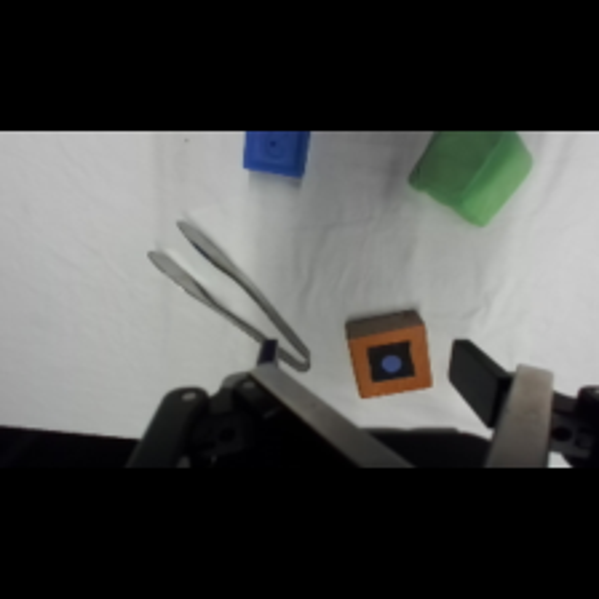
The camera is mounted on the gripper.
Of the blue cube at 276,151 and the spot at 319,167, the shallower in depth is the blue cube at 276,151.
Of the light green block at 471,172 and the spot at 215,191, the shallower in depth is the light green block at 471,172.
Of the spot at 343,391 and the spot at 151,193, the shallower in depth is the spot at 151,193.
